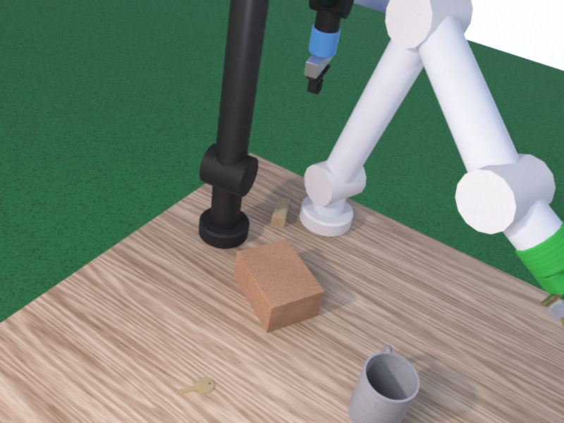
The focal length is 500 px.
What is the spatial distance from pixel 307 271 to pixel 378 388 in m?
0.217

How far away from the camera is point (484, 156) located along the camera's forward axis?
0.638m

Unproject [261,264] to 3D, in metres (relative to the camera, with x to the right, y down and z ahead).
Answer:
(-0.034, 0.090, 0.848)

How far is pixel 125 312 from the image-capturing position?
80.9 centimetres

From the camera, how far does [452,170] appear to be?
9.258 ft

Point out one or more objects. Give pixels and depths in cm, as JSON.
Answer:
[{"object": "mug", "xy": [388, 383], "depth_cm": 74.0}, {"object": "box", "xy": [278, 285], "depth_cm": 81.7}, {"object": "key", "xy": [199, 386], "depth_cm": 72.2}, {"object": "block", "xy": [280, 211], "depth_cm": 102.8}]

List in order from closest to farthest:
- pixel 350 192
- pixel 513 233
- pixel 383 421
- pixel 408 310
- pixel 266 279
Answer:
1. pixel 513 233
2. pixel 383 421
3. pixel 266 279
4. pixel 408 310
5. pixel 350 192

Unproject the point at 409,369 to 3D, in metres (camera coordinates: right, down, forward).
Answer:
(0.176, 0.218, 0.696)

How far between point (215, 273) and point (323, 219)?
25.0 cm

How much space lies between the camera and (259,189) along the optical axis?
1.118m

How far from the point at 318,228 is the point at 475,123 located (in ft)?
1.420

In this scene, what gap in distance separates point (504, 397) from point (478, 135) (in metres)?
0.425

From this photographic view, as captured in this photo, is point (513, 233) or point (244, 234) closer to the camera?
point (513, 233)

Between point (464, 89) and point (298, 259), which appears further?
point (298, 259)

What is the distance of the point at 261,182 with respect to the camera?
1.140 m

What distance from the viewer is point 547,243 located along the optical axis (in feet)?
2.013

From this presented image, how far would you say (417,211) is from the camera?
2473 mm

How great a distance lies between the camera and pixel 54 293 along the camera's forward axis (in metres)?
0.818
